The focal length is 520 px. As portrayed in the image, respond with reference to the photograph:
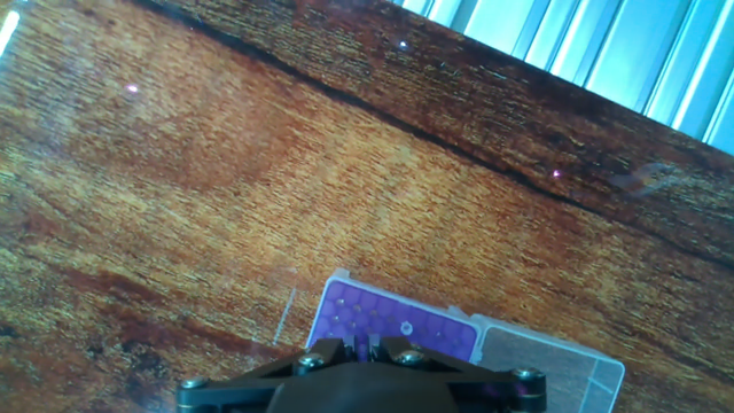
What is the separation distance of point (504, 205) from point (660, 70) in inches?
4.87

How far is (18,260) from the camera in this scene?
0.307 m

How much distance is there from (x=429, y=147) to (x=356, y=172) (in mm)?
46

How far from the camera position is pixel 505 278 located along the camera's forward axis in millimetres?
308

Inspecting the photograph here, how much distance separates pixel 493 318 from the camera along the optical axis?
0.306 metres

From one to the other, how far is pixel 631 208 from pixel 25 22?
0.375 meters

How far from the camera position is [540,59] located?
0.310m

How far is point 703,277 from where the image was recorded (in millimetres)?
308

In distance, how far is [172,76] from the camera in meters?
0.307

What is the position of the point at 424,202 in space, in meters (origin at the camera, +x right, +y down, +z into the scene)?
(0.033, 0.000, 0.308)

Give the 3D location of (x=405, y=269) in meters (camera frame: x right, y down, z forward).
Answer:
(0.021, 0.040, 0.308)

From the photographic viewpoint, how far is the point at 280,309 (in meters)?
0.307

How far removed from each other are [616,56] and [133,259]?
311 mm

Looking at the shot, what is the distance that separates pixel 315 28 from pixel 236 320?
0.180 m

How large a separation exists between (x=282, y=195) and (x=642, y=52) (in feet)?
0.759

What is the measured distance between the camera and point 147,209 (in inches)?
12.09

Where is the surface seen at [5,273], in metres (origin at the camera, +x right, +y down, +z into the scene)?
(-0.216, 0.042, 0.307)

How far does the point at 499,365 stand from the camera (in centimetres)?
30.5
